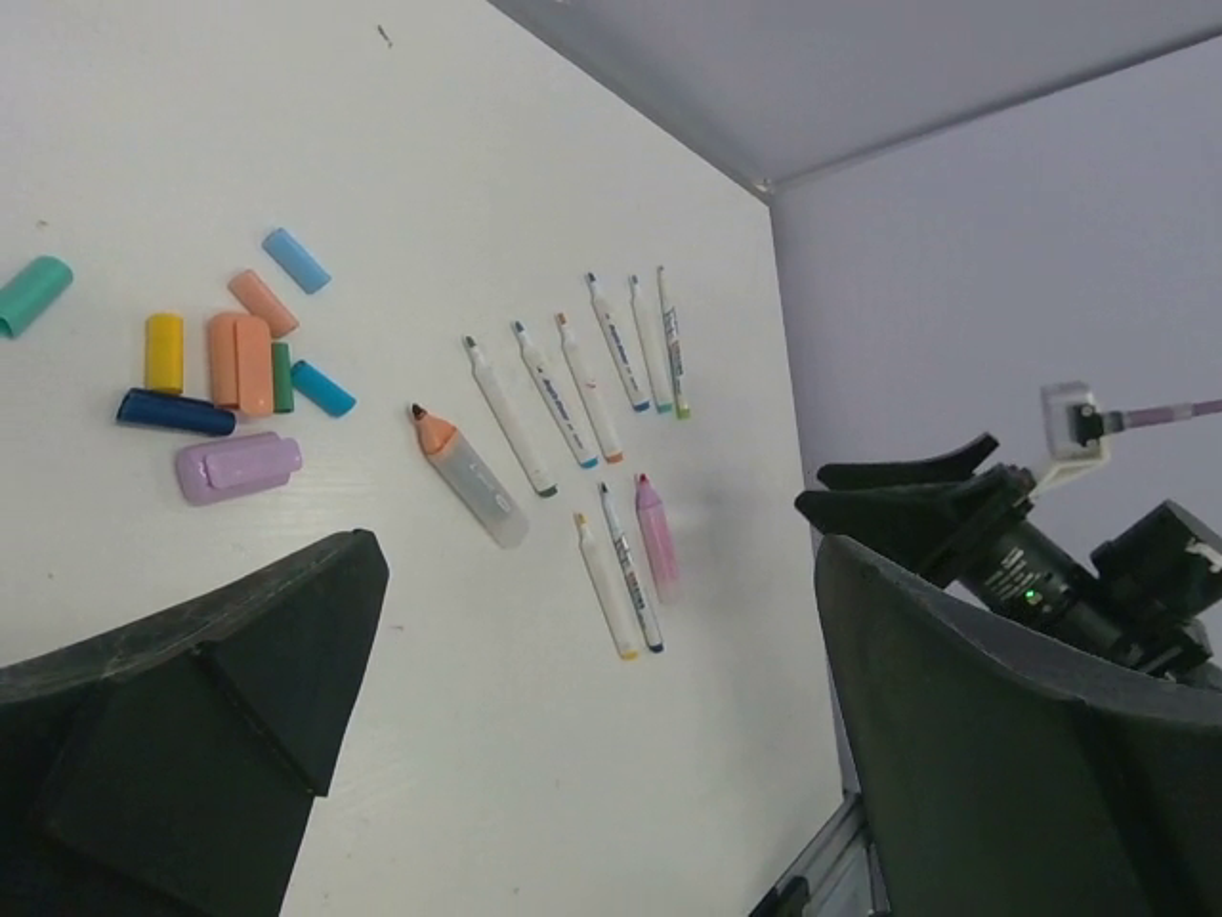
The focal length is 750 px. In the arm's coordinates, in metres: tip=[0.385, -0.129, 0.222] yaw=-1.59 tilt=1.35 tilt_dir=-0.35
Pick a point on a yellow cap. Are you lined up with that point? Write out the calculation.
Yellow cap: pixel (163, 329)
Spot straight below the gripper: (116, 600)
Offset right in the picture ≈ -0.006 m, ignoring height (the point only appears right of the landing spot because of the viewpoint)
Offset up in the picture ≈ 0.103 m
Picture right, in the arm's axes = (cos(yaw), sin(yaw)) = (cos(-1.59), sin(-1.59)) = (-0.019, -1.000)
Picture up, in the arm's axes = (-sin(yaw), cos(yaw)) = (1.000, -0.019)
Move = offset right * picture right + offset up * picture up = -0.006 * (-0.019, -1.000) + 0.103 * (1.000, -0.019) = (0.103, 0.004) m
Target = tip + move = (0.385, -0.129) + (0.103, 0.004) = (0.488, -0.125) m
Distance to move = sqrt(0.103^2 + 0.004^2) = 0.103 m
Lined up (within 0.02 m)? 0.103 >= 0.02, so no
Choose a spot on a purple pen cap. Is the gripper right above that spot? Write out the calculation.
Purple pen cap: pixel (226, 469)
Spot straight below the gripper: (116, 600)
Offset right in the picture ≈ 0.025 m
Offset up in the picture ≈ 0.053 m
Picture right, in the arm's axes = (cos(yaw), sin(yaw)) = (cos(-1.59), sin(-1.59)) = (-0.019, -1.000)
Picture up, in the arm's axes = (-sin(yaw), cos(yaw)) = (1.000, -0.019)
Move = offset right * picture right + offset up * picture up = 0.025 * (-0.019, -1.000) + 0.053 * (1.000, -0.019) = (0.053, -0.026) m
Target = tip + move = (0.385, -0.129) + (0.053, -0.026) = (0.438, -0.155) m
Distance to move = sqrt(0.053^2 + (-0.026)^2) = 0.059 m
Lined up (within 0.02 m)? 0.059 >= 0.02, so no
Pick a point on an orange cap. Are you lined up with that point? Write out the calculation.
Orange cap: pixel (249, 285)
Spot straight below the gripper: (116, 600)
Offset right in the picture ≈ 0.023 m
Offset up in the picture ≈ 0.136 m
Picture right, in the arm's axes = (cos(yaw), sin(yaw)) = (cos(-1.59), sin(-1.59)) = (-0.019, -1.000)
Picture up, in the arm's axes = (-sin(yaw), cos(yaw)) = (1.000, -0.019)
Move = offset right * picture right + offset up * picture up = 0.023 * (-0.019, -1.000) + 0.136 * (1.000, -0.019) = (0.136, -0.026) m
Target = tip + move = (0.385, -0.129) + (0.136, -0.026) = (0.521, -0.155) m
Distance to move = sqrt(0.136^2 + (-0.026)^2) = 0.138 m
Lined up (within 0.02 m)? 0.138 >= 0.02, so no
